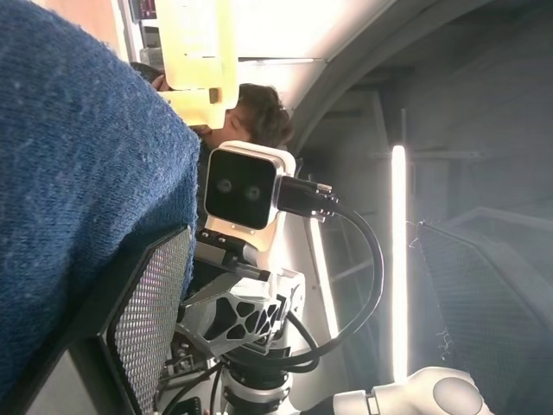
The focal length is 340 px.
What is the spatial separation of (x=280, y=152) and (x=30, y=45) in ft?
0.456

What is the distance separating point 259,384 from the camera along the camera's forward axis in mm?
289

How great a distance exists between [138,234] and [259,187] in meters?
0.105

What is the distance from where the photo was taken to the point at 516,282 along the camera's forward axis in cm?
6.5

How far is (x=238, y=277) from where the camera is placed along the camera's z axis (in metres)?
0.173

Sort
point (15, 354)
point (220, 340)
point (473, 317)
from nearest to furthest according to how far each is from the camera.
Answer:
point (15, 354) < point (473, 317) < point (220, 340)

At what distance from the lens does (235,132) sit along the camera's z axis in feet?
2.975

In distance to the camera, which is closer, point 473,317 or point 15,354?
point 15,354

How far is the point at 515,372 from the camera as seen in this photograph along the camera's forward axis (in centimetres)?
6.2

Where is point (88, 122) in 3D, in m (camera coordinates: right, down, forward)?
(-0.035, -0.016, 0.062)

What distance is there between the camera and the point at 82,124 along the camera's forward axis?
0.199 feet

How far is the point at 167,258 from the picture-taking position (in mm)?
80

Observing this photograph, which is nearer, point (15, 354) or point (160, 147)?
point (15, 354)

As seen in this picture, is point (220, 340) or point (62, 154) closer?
point (62, 154)

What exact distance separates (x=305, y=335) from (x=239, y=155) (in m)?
0.165

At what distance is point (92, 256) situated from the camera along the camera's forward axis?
66mm

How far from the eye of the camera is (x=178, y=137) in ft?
0.289

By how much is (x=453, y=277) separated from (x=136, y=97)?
84 millimetres

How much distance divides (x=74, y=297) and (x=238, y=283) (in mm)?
110

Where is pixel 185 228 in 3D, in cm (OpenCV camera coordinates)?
(-2.6, 0.5, 9.7)

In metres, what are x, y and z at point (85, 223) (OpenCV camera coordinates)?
(-0.036, 0.002, 0.064)

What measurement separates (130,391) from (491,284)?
7.4cm

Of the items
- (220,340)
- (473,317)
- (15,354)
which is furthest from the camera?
(220,340)
